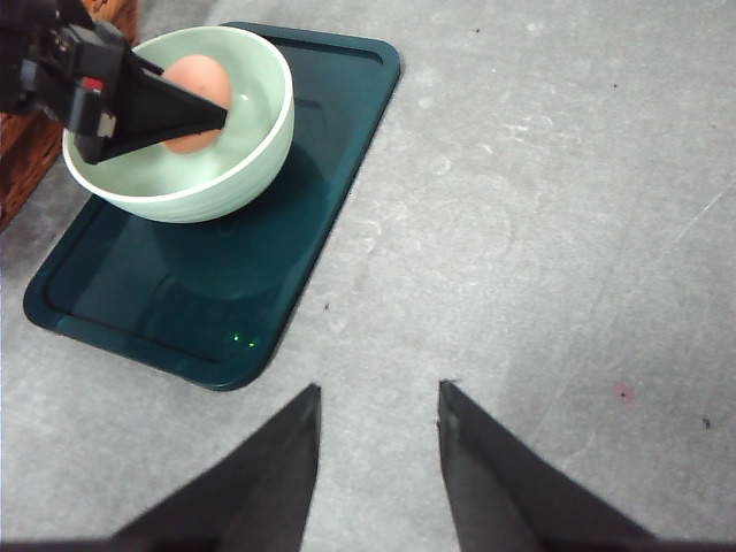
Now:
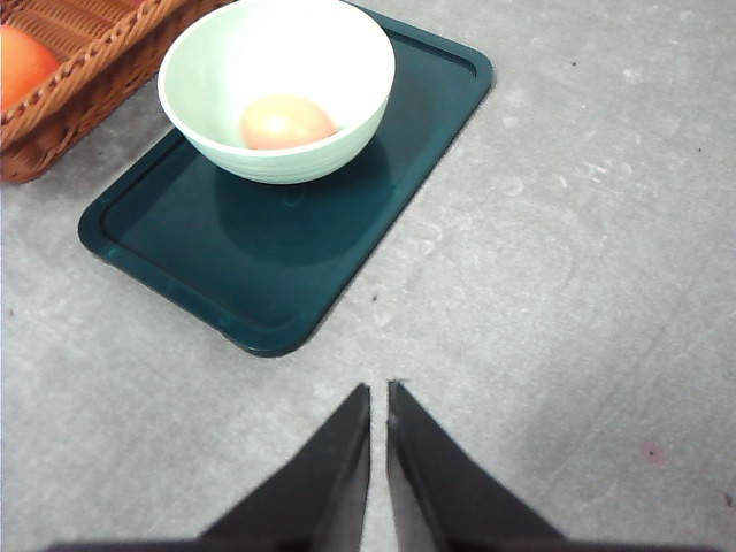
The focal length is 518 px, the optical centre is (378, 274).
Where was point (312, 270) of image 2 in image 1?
[259, 294]
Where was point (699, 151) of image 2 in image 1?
[615, 87]
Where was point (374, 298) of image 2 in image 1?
[326, 307]
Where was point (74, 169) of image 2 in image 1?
[10, 250]
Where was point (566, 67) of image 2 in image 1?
[470, 35]
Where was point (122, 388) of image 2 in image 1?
[96, 454]
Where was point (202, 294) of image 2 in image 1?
[156, 344]
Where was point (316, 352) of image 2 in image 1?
[279, 373]
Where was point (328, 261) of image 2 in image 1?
[273, 281]
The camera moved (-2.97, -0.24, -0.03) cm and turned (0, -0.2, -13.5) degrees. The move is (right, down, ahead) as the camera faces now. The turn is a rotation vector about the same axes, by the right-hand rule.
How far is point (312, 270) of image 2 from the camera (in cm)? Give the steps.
In image 1: (259, 294)
Lens distortion: small
Without the rotation = (259, 294) rotated by (0, 0.2, 13.5) degrees = (260, 266)
Parallax in x = 260 - 312 = -52 px
Pixels from centre = 260 - 378 = -118 px
Depth = (focal length · move right - pixels from centre · move ahead) / parallax = (518 · (-2.97) - (-118) · (-0.03)) / (-52) = (-1538.46 - 3.54) / (-52) = -1542 / (-52) = 29.7 cm
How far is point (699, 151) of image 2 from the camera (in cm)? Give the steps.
In image 1: (615, 87)
Lens distortion: small
Without the rotation = (615, 87) rotated by (0, 0.2, 13.5) degrees = (654, 147)
Parallax in x = 654 - 699 = -45 px
Pixels from centre = 654 - 378 = 276 px
Depth = (focal length · move right - pixels from centre · move ahead) / parallax = (518 · (-2.97) - 276 · (-0.03)) / (-45) = (-1538.46 - (-8.28)) / (-45) = -1530.18 / (-45) = 34.0 cm
